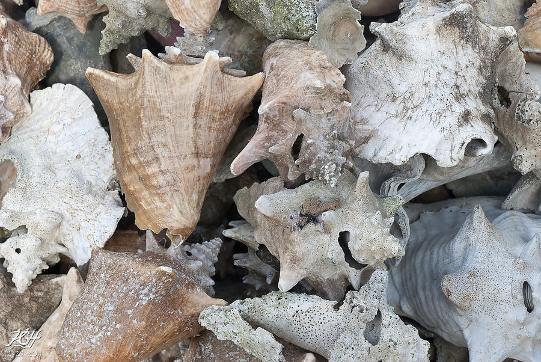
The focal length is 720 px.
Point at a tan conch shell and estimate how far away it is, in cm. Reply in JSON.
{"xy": [171, 134], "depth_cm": 63.9}
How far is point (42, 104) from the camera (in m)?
0.722
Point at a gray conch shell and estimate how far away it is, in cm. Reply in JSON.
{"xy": [321, 230], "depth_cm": 61.0}
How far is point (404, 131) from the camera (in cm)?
64.7
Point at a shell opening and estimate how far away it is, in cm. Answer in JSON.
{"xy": [528, 297], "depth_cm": 63.1}
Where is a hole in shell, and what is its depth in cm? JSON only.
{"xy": [348, 252], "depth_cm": 64.3}
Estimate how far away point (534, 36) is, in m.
0.673
